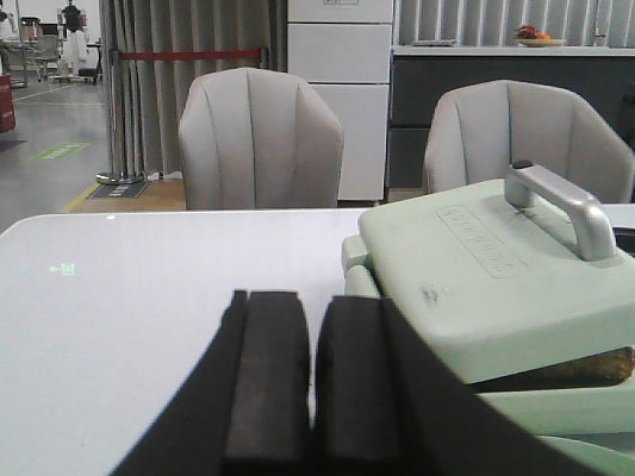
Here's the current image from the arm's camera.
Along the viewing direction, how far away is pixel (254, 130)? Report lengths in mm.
about 1727 mm
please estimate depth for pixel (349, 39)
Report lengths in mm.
about 3103 mm
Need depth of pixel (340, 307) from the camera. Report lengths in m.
about 0.112 m
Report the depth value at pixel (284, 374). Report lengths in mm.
about 88 mm
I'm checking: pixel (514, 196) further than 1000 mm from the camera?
no
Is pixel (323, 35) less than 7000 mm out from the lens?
yes
